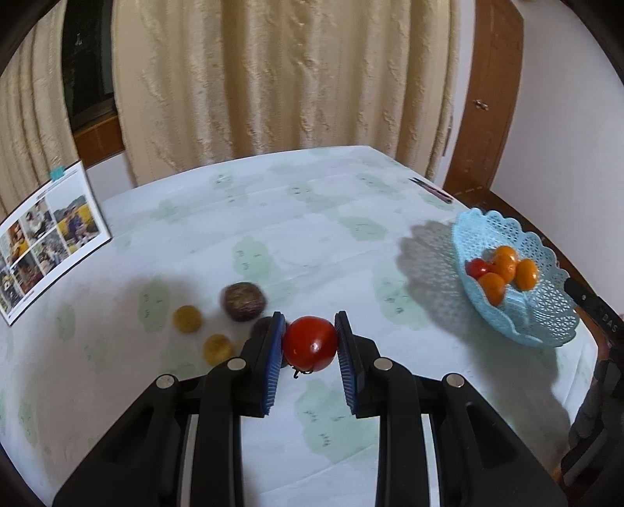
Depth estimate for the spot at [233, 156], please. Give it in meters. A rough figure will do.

0.68 m

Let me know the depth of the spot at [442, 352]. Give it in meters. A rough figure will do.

0.19 m

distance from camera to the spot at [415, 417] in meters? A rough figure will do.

0.05 m

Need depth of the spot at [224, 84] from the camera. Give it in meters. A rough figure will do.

0.51 m

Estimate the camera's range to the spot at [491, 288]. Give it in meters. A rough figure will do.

0.20 m

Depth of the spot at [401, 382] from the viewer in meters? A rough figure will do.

0.07 m

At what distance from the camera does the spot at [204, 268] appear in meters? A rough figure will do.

0.25 m

